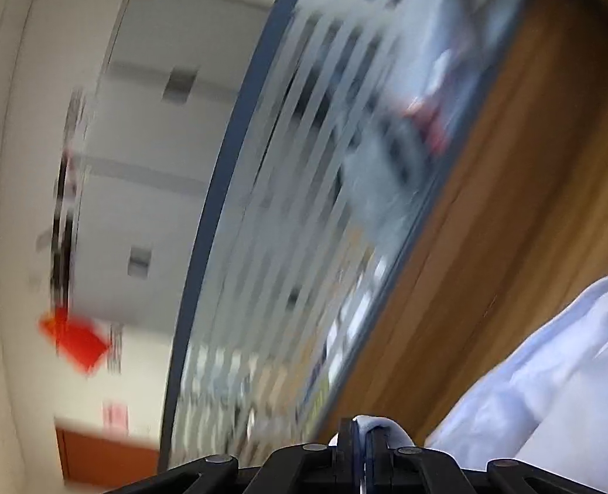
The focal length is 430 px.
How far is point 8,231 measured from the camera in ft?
6.966

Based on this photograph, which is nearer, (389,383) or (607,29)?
(607,29)

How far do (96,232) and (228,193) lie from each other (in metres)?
1.904

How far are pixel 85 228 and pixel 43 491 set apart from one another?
288.0cm

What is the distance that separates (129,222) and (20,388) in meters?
1.878

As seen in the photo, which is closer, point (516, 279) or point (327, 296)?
point (516, 279)

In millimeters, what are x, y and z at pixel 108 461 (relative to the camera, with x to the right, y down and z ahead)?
(-1784, 1777, 3255)

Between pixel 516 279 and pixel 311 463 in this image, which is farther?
pixel 516 279

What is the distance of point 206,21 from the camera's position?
177.3 cm

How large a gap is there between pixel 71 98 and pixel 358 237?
1.991m

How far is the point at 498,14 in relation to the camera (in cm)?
38.2

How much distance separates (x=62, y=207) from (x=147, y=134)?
613 mm

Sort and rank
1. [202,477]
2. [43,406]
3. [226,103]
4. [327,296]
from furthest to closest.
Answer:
[43,406]
[226,103]
[327,296]
[202,477]

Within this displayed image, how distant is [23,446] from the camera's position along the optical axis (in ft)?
9.981

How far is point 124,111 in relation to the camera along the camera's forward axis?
6.195 ft

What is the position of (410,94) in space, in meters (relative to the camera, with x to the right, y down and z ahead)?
(0.108, -0.165, 0.440)

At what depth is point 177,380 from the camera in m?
0.551

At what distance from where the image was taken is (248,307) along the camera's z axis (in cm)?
52.5

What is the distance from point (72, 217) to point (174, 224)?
1.901 ft

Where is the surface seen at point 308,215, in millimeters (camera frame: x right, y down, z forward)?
(5, -35, 494)

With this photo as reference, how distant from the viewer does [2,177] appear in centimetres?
198.3

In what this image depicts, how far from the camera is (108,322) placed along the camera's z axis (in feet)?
7.591

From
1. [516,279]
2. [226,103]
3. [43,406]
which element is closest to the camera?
[516,279]
